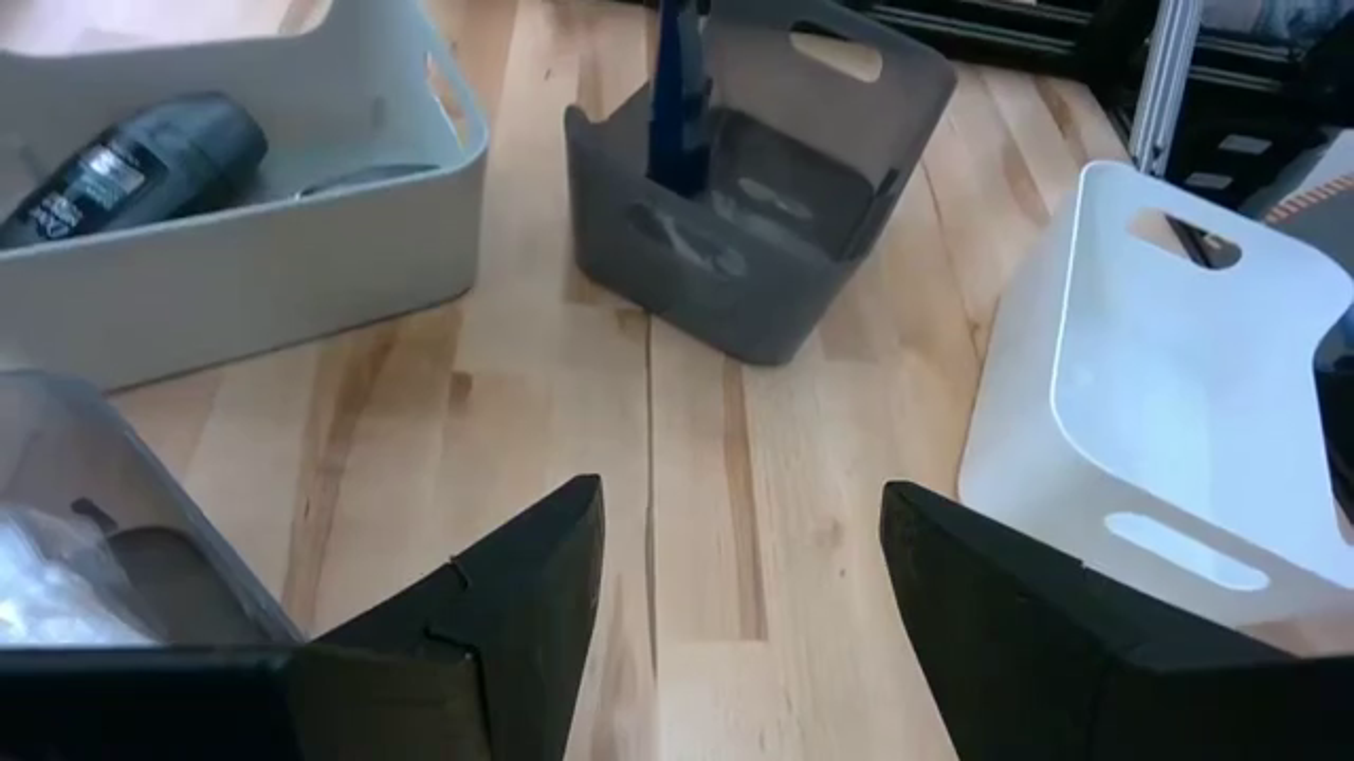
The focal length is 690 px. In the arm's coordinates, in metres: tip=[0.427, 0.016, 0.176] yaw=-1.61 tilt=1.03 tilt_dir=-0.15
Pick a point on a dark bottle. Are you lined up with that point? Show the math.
Dark bottle: at (138, 157)
Spot straight below the gripper: (631, 731)
Offset right in the picture ≈ -0.217 m
Offset up in the picture ≈ 0.190 m
Picture right, in the arm's axes = (cos(yaw), sin(yaw)) = (cos(-1.61), sin(-1.61)) = (-0.039, -0.999)
Picture up, in the arm's axes = (-sin(yaw), cos(yaw)) = (0.999, -0.039)
Move = offset right * picture right + offset up * picture up = -0.217 * (-0.039, -0.999) + 0.190 * (0.999, -0.039) = (0.198, 0.209) m
Goal = tip + move = (0.427, 0.016) + (0.198, 0.209) = (0.625, 0.225) m
Length of the move = sqrt(0.198^2 + 0.209^2) = 0.288 m
Lined up (within 0.02 m)? 0.288 >= 0.02, so no
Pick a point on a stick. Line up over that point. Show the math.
Stick: at (678, 96)
Spot straight below the gripper: (631, 731)
Offset right in the picture ≈ -0.003 m
Offset up in the picture ≈ 0.229 m
Picture right, in the arm's axes = (cos(yaw), sin(yaw)) = (cos(-1.61), sin(-1.61)) = (-0.039, -0.999)
Picture up, in the arm's axes = (-sin(yaw), cos(yaw)) = (0.999, -0.039)
Move = offset right * picture right + offset up * picture up = -0.003 * (-0.039, -0.999) + 0.229 * (0.999, -0.039) = (0.229, -0.006) m
Goal = tip + move = (0.427, 0.016) + (0.229, -0.006) = (0.656, 0.010) m
Length of the move = sqrt(0.229^2 + (-0.006)^2) = 0.229 m
Lined up before the move (within 0.02 m)? 0.229 >= 0.02, so no
